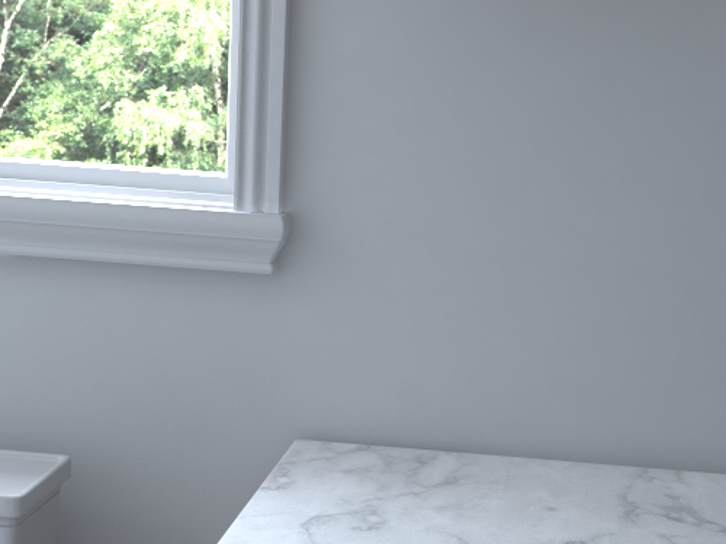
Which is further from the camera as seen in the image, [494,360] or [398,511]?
[494,360]

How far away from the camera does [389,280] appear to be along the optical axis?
205 cm

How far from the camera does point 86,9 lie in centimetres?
1401

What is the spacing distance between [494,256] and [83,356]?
0.69 metres

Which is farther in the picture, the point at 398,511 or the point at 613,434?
the point at 613,434

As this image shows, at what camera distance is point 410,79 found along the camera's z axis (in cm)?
199

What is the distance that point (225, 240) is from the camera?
2044mm

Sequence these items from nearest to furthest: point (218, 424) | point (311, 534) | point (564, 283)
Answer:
point (311, 534) → point (564, 283) → point (218, 424)

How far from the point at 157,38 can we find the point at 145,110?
787mm

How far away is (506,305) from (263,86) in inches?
20.0

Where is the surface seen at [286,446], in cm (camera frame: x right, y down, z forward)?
(-12, 28, 213)

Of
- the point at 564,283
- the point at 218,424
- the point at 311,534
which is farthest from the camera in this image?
the point at 218,424

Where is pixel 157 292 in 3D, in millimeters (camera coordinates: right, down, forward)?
(-326, 33, 2121)

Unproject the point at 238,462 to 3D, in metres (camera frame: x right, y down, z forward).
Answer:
(-0.20, 0.31, 2.15)

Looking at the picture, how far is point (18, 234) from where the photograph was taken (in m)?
2.11

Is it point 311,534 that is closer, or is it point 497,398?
point 311,534

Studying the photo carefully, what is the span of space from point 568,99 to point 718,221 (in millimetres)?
299

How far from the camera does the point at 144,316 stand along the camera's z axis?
2.13m

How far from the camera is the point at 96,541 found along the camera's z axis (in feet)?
7.26

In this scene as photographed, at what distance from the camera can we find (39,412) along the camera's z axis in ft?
7.19

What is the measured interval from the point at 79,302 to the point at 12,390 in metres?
0.19

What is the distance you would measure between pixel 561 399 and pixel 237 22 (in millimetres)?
787

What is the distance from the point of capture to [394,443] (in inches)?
82.5
